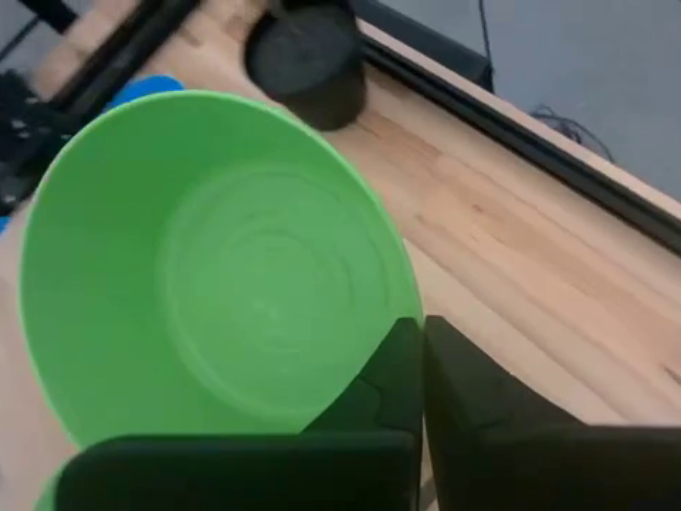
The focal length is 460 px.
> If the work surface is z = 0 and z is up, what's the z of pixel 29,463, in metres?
0.149
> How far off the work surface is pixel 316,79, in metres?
0.090
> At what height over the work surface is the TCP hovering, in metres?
0.314
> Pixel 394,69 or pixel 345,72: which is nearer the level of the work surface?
pixel 394,69
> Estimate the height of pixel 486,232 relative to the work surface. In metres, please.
0.000
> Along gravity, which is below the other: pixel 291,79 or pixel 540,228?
pixel 540,228
